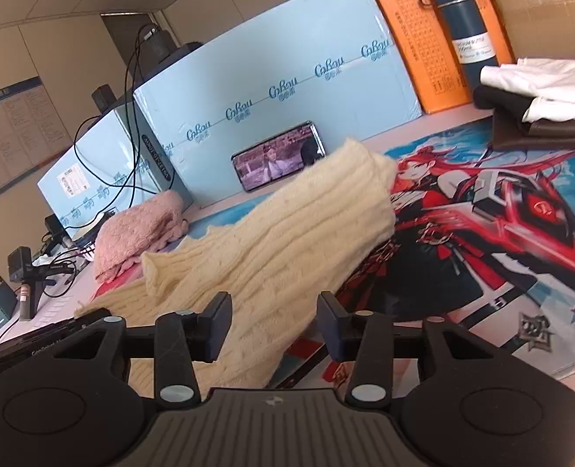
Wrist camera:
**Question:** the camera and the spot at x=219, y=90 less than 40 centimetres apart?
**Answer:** Nope.

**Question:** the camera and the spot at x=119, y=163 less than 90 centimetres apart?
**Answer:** Yep.

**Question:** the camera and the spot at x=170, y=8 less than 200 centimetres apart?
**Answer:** Nope.

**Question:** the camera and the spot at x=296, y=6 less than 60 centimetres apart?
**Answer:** Yep.

